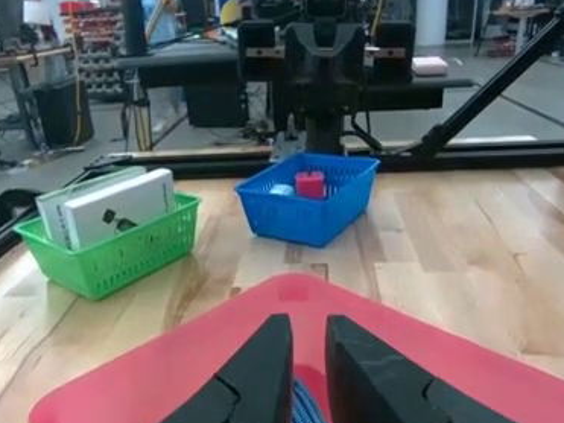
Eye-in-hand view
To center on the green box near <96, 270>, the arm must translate left.
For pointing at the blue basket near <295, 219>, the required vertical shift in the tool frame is down.
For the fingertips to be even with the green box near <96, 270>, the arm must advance 30.4 cm.
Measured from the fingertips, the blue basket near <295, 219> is 40.0 cm away.
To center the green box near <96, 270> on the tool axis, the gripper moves 15.9 cm to the left and 10.9 cm down.
